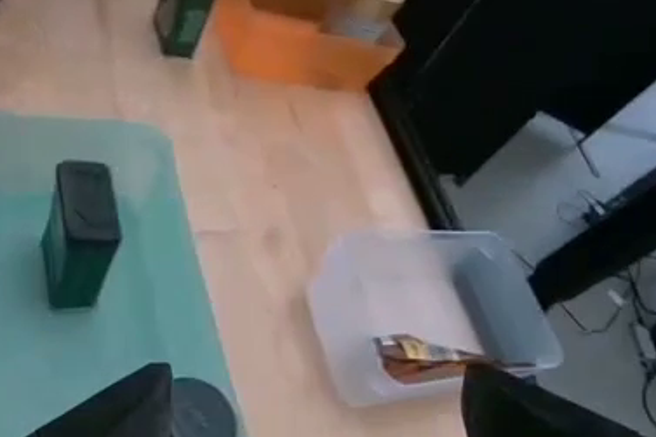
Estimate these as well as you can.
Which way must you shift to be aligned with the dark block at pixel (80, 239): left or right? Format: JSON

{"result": "left"}

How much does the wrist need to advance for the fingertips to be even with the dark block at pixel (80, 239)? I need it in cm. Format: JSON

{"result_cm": 20}

